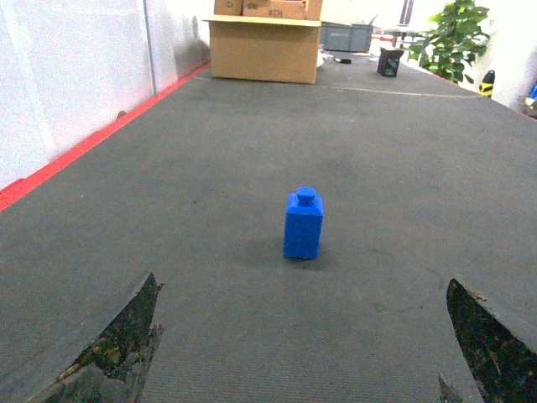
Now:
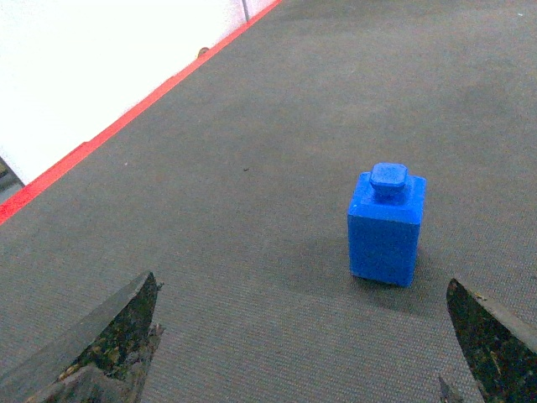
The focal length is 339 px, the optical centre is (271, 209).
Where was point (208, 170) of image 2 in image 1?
[163, 202]
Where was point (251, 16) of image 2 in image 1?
[158, 91]
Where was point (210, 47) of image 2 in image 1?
[127, 111]
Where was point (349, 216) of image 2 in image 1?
[286, 213]
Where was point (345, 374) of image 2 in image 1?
[291, 301]
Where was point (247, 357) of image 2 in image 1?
[231, 301]
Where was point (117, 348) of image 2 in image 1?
on the gripper
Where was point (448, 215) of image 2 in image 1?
[330, 225]
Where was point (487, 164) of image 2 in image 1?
[346, 200]
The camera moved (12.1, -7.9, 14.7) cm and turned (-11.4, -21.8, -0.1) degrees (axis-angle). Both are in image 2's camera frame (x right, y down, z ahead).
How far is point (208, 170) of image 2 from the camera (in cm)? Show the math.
Match in image 1: (163, 202)
Lens distortion: small
Corrected for the turn = (163, 202) rotated by (11.4, 21.8, 0.1) degrees = (295, 134)
Parallax in x = 295 − 208 = 87 px
Pixels from centre = 295 − 271 = 24 px
Depth = (focal length × move right − pixels from centre × move ahead) / parallax = (339 × 12.1 − 24 × 14.7) / 87 = (4101.9 − 352.8) / 87 = 3749.1 / 87 = 43.1 cm
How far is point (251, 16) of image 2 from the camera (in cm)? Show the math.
Match in image 1: (158, 91)
Lens distortion: small
Corrected for the turn = (158, 91) rotated by (11.4, 21.8, 0.1) degrees = (288, 17)
Parallax in x = 288 − 251 = 37 px
Pixels from centre = 288 − 271 = 17 px
Depth = (focal length × move right − pixels from centre × move ahead) / parallax = (339 × 12.1 − 17 × 14.7) / 37 = (4101.9 − 249.9) / 37 = 3852 / 37 = 104.1 cm
